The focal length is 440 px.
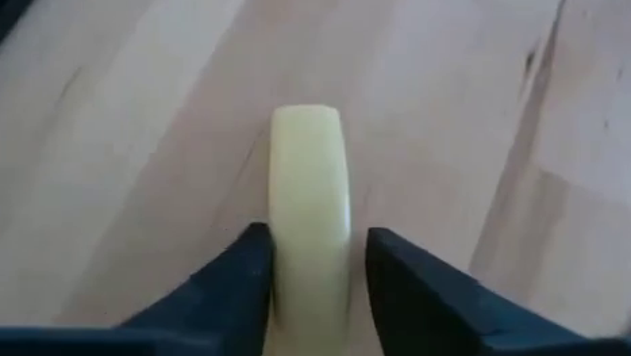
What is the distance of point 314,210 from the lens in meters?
0.098

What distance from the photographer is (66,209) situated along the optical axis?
4.44 inches

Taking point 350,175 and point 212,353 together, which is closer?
point 212,353

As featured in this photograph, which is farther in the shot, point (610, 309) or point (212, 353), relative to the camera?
point (610, 309)

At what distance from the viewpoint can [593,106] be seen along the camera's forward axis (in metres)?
0.142

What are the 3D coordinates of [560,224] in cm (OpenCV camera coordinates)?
(7.0, 1.3, 13.1)

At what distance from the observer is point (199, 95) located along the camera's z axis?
126mm

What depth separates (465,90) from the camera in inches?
5.42

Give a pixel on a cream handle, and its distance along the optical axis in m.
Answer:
(308, 217), 0.098 m

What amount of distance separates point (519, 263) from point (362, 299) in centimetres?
4.7

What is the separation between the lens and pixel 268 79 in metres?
0.129

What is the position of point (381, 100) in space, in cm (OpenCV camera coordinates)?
(2.0, -2.3, 13.3)

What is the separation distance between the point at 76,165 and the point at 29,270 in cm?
3.0

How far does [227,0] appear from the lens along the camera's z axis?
0.437 ft

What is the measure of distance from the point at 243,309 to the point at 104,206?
6.7 centimetres

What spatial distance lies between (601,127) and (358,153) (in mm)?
77

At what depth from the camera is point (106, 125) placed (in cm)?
12.0

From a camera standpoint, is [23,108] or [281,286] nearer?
[281,286]
